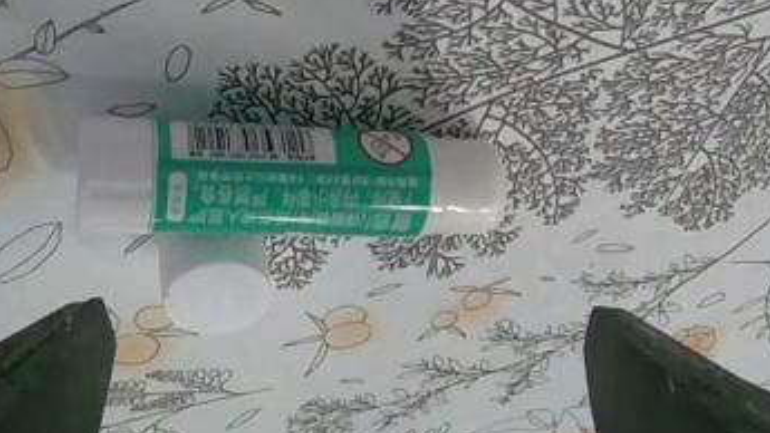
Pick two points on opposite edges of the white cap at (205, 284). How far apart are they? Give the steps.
True size ≈ 1.9 cm
Edges: (161, 284), (271, 284)
Size in pixels = 271 − 161 = 110 px
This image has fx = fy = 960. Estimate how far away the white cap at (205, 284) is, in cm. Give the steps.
Distance from the camera = focal length × true size / size in pixels = 960 × 1.9 / 110 = 16.6 cm
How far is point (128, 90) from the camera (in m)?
0.16
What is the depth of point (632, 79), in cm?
18.3
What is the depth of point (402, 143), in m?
0.17
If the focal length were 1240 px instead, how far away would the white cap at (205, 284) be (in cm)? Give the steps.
Distance from the camera = focal length × true size / size in pixels = 1240 × 1.9 / 110 = 21.4 cm
